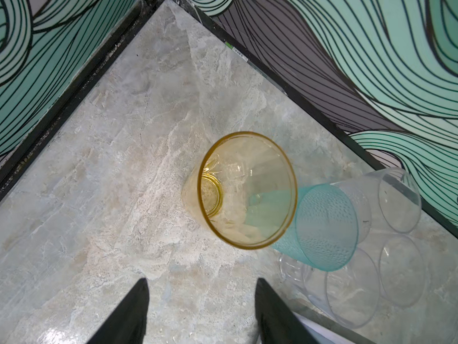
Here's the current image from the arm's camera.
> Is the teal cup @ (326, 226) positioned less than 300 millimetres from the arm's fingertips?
yes
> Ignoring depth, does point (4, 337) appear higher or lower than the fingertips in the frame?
lower
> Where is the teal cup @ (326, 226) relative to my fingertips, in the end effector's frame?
right by 125 millimetres, down by 39 millimetres, forward by 87 millimetres
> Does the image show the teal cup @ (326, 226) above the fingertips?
yes
